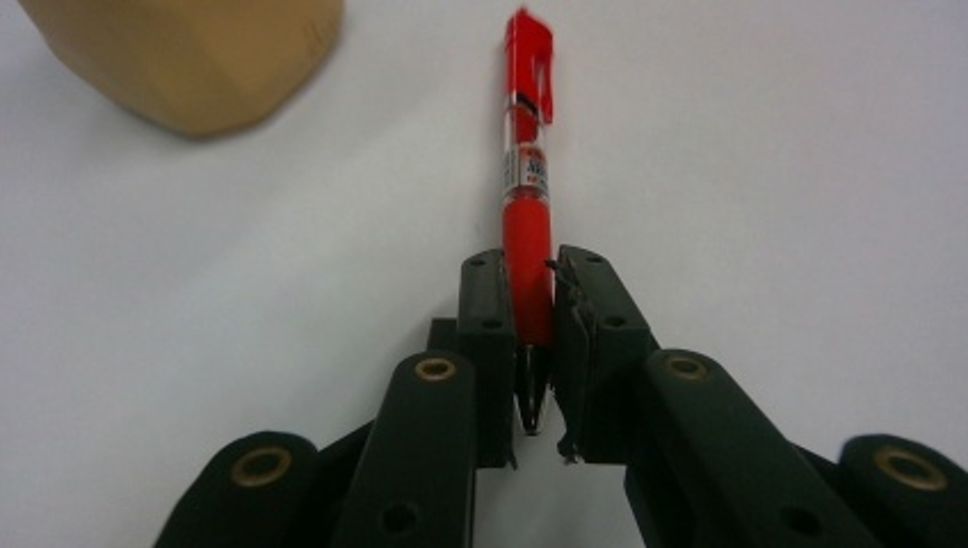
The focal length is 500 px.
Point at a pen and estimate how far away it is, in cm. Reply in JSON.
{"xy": [528, 35], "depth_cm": 16.6}
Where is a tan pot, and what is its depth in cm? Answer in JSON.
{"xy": [199, 62], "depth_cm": 13.0}
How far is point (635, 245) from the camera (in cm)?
14.3
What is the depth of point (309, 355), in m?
0.130
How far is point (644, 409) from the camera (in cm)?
7.1
